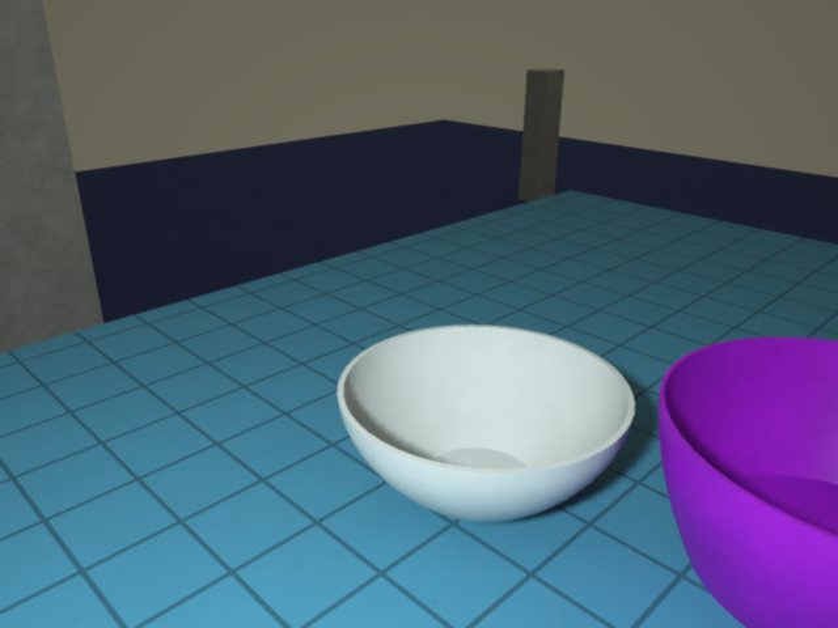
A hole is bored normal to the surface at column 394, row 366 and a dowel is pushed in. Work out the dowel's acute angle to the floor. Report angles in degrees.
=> 21
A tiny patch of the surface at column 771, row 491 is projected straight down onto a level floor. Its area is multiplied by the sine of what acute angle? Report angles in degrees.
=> 90
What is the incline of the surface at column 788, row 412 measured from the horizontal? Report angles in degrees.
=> 73
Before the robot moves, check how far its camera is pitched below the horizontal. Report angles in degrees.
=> 24
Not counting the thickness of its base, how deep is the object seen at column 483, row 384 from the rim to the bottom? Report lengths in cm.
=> 6.5
